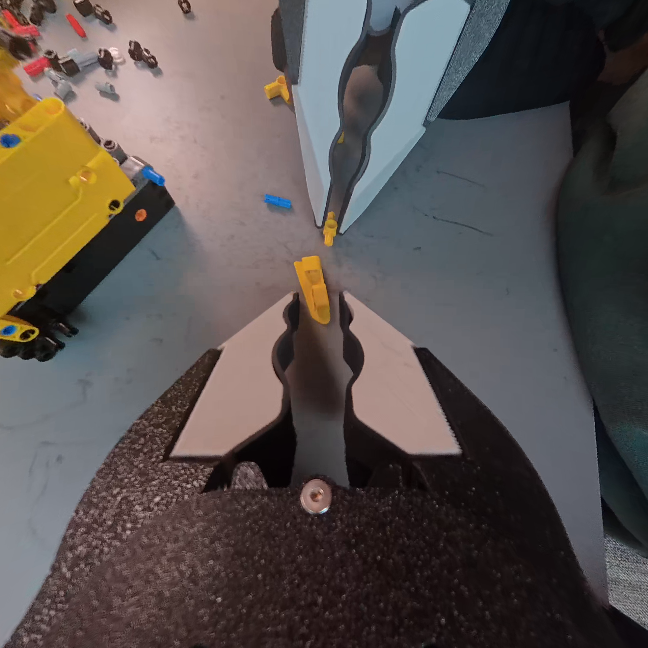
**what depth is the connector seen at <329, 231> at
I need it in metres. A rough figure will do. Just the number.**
0.16

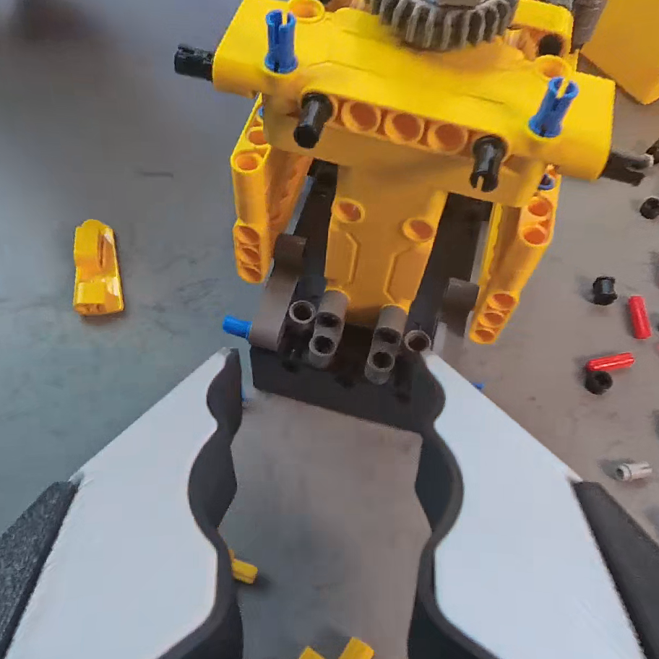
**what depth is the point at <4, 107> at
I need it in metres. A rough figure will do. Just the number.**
0.24

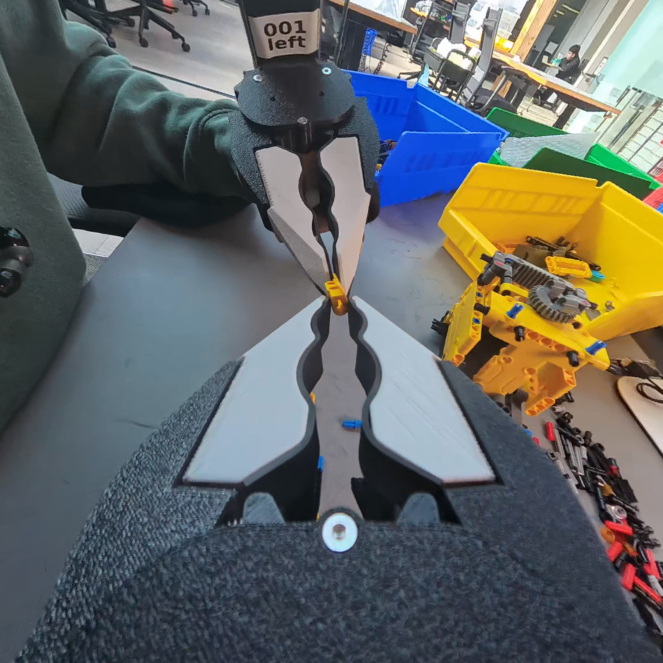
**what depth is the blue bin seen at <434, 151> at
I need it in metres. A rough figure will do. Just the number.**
0.40

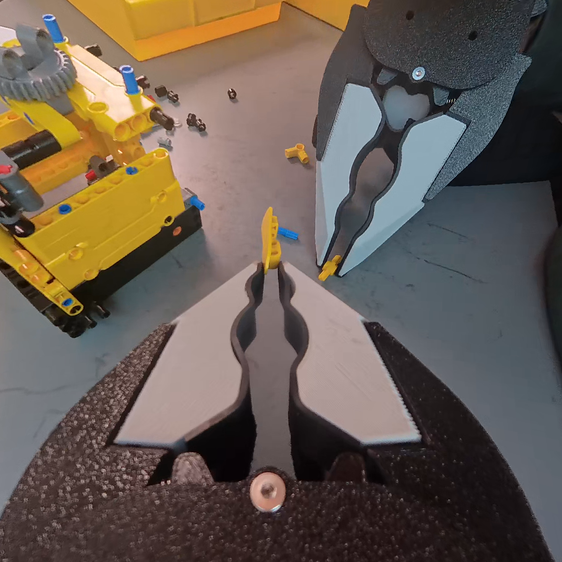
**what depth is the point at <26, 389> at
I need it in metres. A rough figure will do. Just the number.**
0.15

